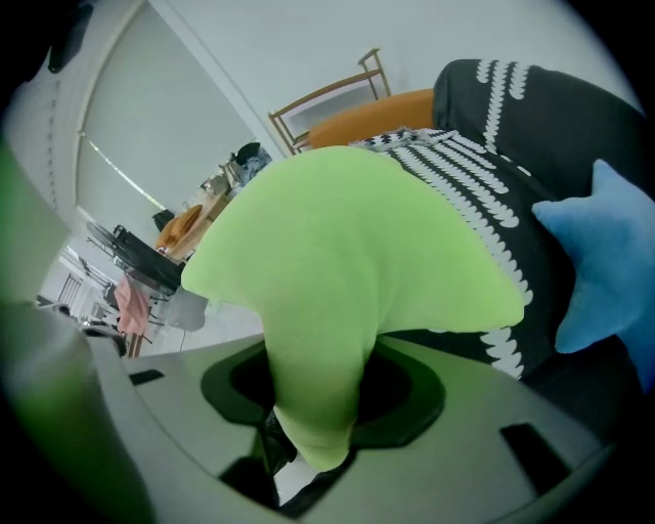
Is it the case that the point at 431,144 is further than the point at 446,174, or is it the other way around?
the point at 431,144

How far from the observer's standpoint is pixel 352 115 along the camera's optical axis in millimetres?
445

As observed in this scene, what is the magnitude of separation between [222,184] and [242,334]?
4.409 ft

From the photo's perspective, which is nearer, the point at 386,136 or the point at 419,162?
the point at 419,162

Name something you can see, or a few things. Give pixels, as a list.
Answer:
- green pillow (348, 246)

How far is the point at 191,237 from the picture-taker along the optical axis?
1.101 meters

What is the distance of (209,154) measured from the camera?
1.096m

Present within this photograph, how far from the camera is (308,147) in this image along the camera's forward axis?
1.053 m

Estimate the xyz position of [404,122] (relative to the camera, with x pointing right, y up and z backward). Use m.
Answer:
(0.309, 0.521, -0.441)

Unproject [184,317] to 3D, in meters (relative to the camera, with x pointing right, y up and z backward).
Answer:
(-1.104, -0.475, -0.936)

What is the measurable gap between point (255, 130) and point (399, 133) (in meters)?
1.068

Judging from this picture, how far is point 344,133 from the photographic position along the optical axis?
48.6 cm

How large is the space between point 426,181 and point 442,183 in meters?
0.039

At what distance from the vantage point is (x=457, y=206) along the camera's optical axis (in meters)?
0.238

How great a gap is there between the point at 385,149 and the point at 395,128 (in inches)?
5.07

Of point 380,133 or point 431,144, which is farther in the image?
point 380,133

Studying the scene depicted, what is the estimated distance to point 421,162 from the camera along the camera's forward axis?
35.6 cm

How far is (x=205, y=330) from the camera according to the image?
1004 mm
